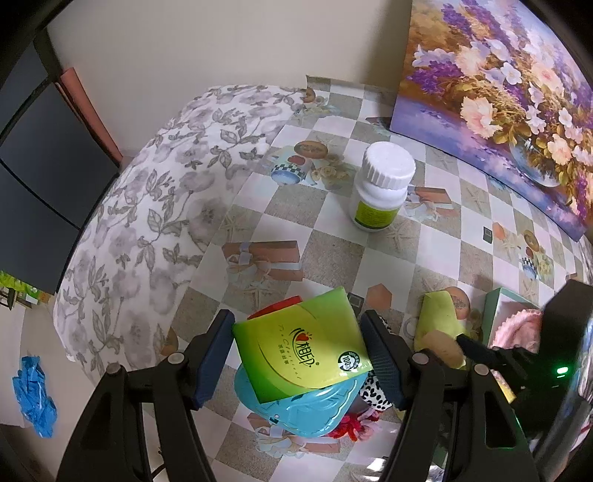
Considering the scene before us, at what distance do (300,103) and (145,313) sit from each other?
0.458 metres

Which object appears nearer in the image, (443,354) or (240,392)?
(240,392)

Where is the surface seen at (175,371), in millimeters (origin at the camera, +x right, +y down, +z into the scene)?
(-43, 42, 66)

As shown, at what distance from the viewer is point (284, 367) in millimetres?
101

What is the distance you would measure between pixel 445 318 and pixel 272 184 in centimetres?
28.4

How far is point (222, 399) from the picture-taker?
0.668ft

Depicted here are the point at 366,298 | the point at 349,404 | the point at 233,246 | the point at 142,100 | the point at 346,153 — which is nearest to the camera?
the point at 349,404

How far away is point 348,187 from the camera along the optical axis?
0.968ft

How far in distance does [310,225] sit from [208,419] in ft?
0.870

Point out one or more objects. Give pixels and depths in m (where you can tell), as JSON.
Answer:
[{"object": "turquoise plastic case", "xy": [300, 408], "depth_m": 0.126}, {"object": "checkered tablecloth", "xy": [326, 252], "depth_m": 0.261}, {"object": "green tissue pack", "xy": [302, 347], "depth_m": 0.103}, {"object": "white pill bottle", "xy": [382, 189], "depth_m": 0.195}, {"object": "flower painting", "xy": [500, 85]}]

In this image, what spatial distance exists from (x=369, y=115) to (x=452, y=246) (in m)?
0.285

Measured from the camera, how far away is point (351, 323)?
10.5 cm

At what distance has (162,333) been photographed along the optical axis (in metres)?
0.236

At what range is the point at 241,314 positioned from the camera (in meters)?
0.241

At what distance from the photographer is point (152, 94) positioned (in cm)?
55.2

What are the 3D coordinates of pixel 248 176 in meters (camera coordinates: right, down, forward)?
(-0.069, -0.115, 0.316)

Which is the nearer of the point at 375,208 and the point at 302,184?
the point at 375,208

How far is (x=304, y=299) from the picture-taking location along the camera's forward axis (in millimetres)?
243
